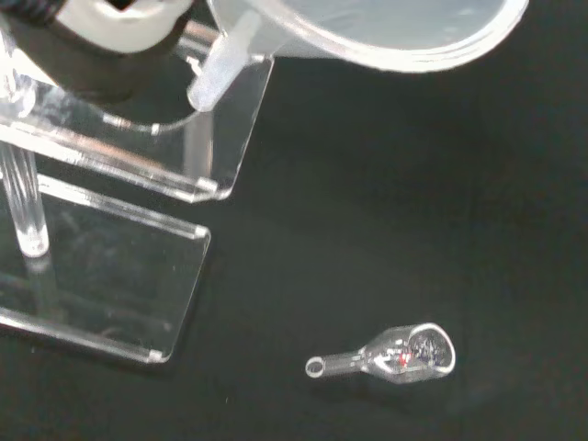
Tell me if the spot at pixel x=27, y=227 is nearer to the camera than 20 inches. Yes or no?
yes

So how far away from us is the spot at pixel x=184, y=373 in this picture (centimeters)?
roughly 34.4 centimeters

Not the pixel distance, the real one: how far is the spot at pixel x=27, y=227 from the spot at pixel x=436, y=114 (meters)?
roughly 0.361 meters

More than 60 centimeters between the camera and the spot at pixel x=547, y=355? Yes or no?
no

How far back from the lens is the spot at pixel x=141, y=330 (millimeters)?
roughly 348 millimeters

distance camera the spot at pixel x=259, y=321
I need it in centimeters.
roughly 37.3 centimeters

